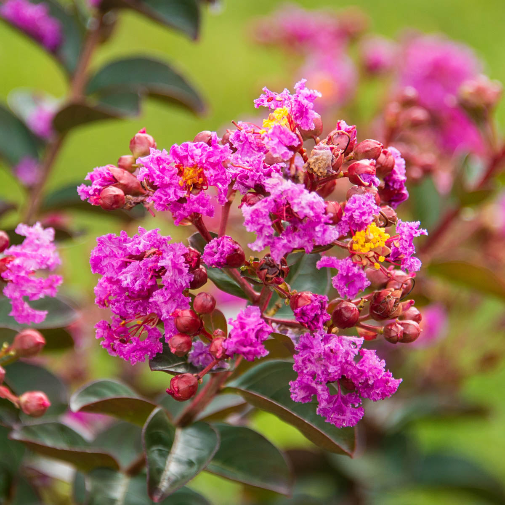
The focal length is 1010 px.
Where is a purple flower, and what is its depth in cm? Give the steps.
Position in the image: (343, 370)
Edges: (294, 356), (388, 396)
Size in pixels = √((388 − 294)² + (396 − 356)²) = 102 px
True size ≈ 2.9 cm
Distance = focal length × true size ÷ size in pixels = 1010 × 2.9 ÷ 102 = 28.7 cm
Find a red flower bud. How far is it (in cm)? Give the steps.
Position in the image: (27, 343)
Edges: (9, 350), (43, 336)
Size in pixels = √((43 − 9)² + (350 − 336)²) = 37 px
True size ≈ 1.1 cm
Distance = focal length × true size ÷ size in pixels = 1010 × 1.1 ÷ 37 = 30.0 cm
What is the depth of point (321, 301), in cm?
28.2
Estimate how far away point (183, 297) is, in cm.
28.6
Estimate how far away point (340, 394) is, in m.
0.287
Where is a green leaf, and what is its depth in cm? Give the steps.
Position in the image: (290, 411)
Edges: (245, 372), (353, 452)
Size in pixels = √((353 − 245)² + (452 − 372)²) = 134 px
True size ≈ 4.0 cm
Distance = focal length × true size ÷ size in pixels = 1010 × 4.0 ÷ 134 = 30.1 cm
